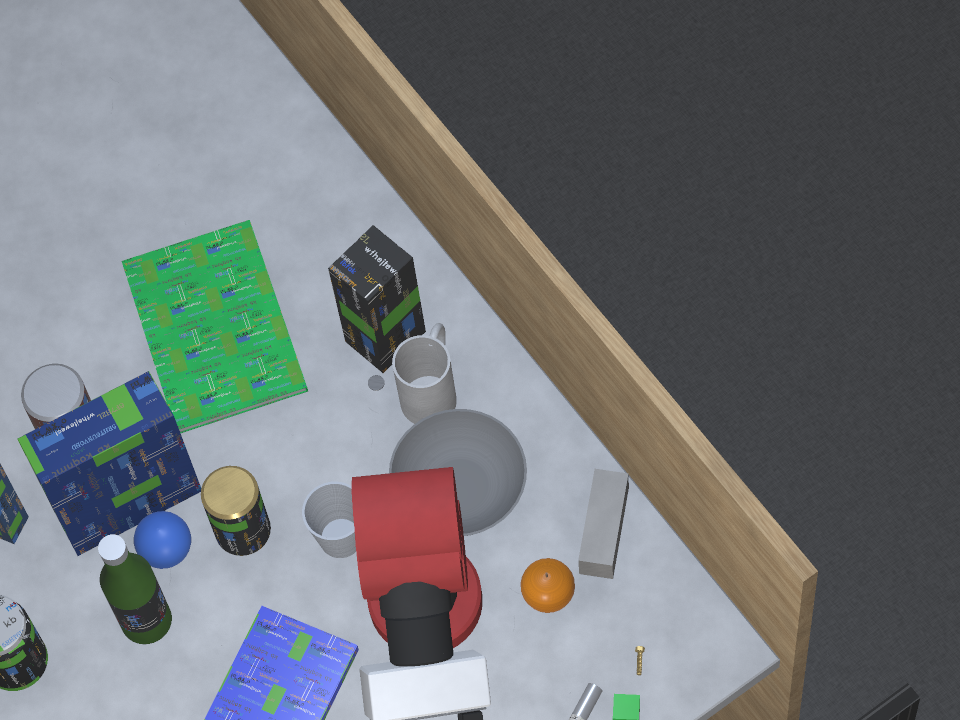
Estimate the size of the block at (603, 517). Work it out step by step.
Physical size ≈ 12.3 cm
Edge pixels: (594, 575), (612, 471)
Apparent size = sqrt((612 - 594)^2 + (575 - 471)^2) = 106 px
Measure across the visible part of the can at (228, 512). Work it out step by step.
Physical size ≈ 6.2 cm
Edge pixels: (209, 519), (262, 502)
Apparent size = sqrt((262 - 209)^2 + (519 - 502)^2) = 56 px
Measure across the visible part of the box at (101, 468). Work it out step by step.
Physical size ≈ 16.4 cm
Edge pixels: (47, 497), (178, 429)
Apparent size = sqrt((178 - 47)^2 + (497 - 429)^2) = 148 px
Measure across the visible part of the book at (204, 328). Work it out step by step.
Physical size ≈ 16.2 cm
Edge pixels: (149, 347), (278, 305)
Apparent size = sqrt((278 - 149)^2 + (347 - 305)^2) = 136 px
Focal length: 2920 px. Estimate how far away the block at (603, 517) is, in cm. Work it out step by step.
Distance from the camera = focal length * physical size / apparent size = 2920 * 12.3 / 106 = 338.8 cm
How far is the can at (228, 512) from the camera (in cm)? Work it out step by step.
Distance from the camera = focal length * physical size / apparent size = 2920 * 6.2 / 56 = 323.3 cm
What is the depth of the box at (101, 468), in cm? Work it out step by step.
Distance from the camera = focal length * physical size / apparent size = 2920 * 16.4 / 148 = 323.6 cm
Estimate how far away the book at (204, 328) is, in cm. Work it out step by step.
Distance from the camera = focal length * physical size / apparent size = 2920 * 16.2 / 136 = 347.8 cm
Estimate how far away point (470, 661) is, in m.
3.141
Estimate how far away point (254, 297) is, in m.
3.539
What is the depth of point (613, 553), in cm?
333.8
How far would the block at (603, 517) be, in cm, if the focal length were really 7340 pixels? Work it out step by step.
Distance from the camera = focal length * physical size / apparent size = 7340 * 12.3 / 106 = 851.7 cm
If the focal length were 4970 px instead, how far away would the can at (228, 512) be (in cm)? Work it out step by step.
Distance from the camera = focal length * physical size / apparent size = 4970 * 6.2 / 56 = 550.2 cm
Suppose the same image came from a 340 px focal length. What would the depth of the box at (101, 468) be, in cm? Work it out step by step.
Distance from the camera = focal length * physical size / apparent size = 340 * 16.4 / 148 = 37.7 cm
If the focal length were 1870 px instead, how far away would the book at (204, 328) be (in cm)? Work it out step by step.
Distance from the camera = focal length * physical size / apparent size = 1870 * 16.2 / 136 = 222.8 cm
